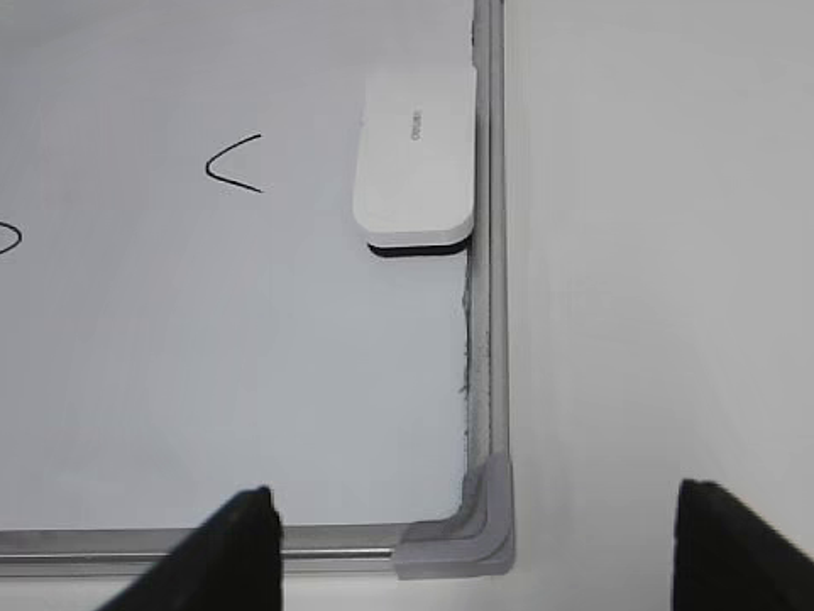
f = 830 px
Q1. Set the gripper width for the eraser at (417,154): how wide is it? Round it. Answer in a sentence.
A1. The width across the eraser at (417,154) works out to 6cm.

